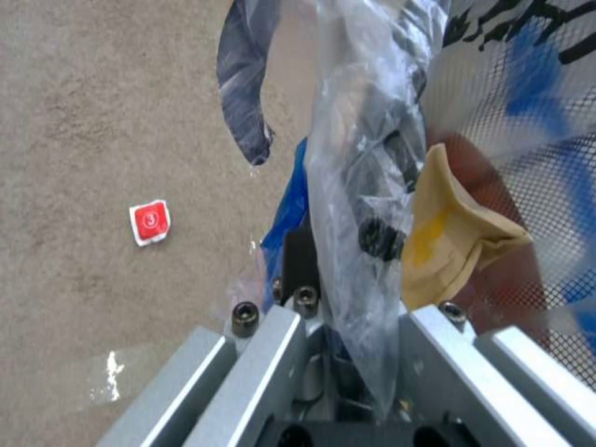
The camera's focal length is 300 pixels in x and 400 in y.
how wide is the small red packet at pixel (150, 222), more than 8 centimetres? no
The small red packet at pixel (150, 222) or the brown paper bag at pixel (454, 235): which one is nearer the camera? brown paper bag
